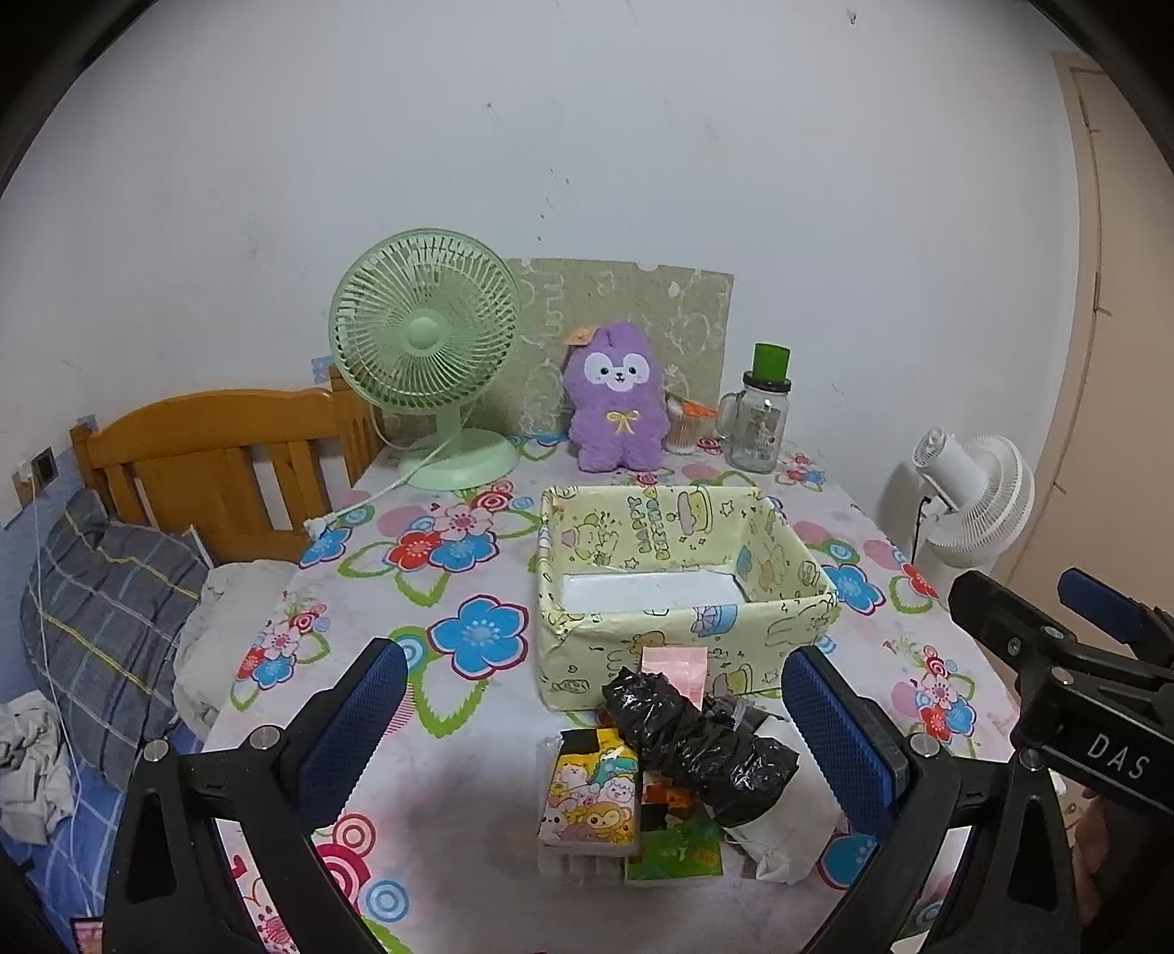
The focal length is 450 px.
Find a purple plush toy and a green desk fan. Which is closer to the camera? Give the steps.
Purple plush toy: at (613, 385), depth: about 58.9 cm
Green desk fan: at (425, 310), depth: about 40.2 cm
Compare the depths: 40.2 < 58.9
Closer to the camera: green desk fan
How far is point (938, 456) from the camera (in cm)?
62.5
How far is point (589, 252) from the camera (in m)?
0.58
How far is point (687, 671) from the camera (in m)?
0.25
